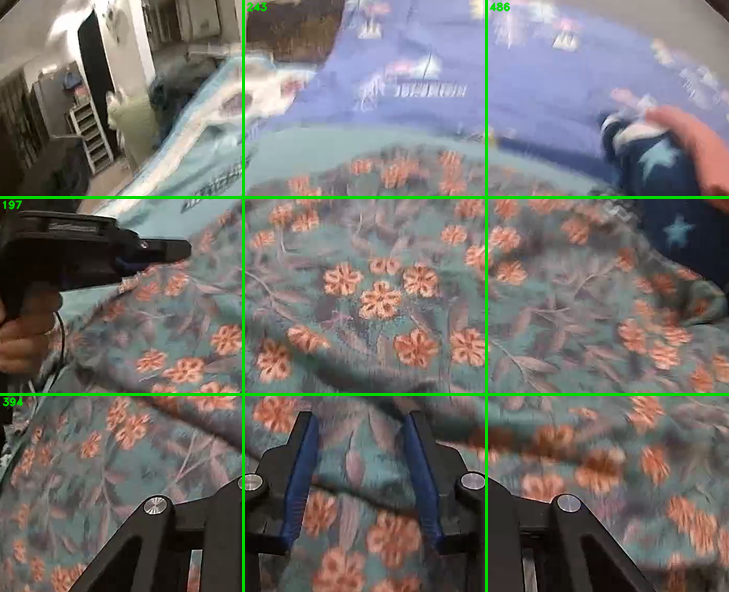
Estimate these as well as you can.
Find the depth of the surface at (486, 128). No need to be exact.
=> 0.50 m
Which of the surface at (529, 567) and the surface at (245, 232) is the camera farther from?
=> The surface at (245, 232)
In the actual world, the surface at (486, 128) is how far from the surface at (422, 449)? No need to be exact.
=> 0.58 m
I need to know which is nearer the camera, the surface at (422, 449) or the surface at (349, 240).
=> The surface at (422, 449)
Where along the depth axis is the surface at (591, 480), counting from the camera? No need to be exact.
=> 0.08 m
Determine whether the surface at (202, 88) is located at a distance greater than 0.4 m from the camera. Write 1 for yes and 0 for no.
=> 1
